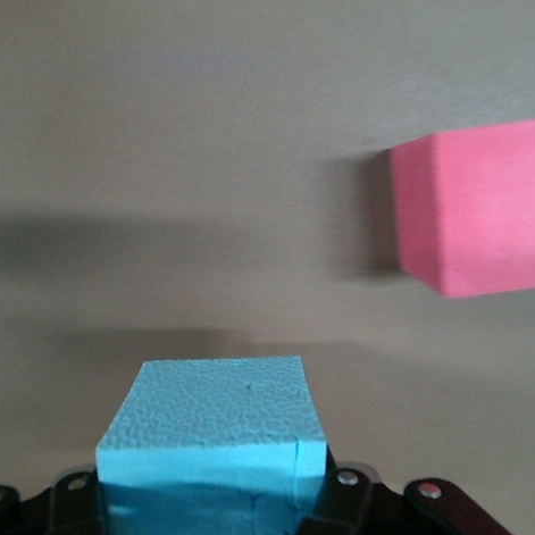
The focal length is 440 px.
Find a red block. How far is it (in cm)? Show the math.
Location: (507, 206)
Opposite edges: (498, 125), (517, 289)
Span in pixels = √((517 − 498)² + (289 − 125)²) = 165 px
True span ≈ 5.8 cm
Distance from the camera = focal length × true span / span in pixels = 440 × 5.8 / 165 = 15.5 cm
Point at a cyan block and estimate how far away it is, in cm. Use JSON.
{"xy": [210, 437], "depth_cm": 11.6}
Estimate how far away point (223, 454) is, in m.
0.11
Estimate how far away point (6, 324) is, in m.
0.23
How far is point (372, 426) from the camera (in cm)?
23.3
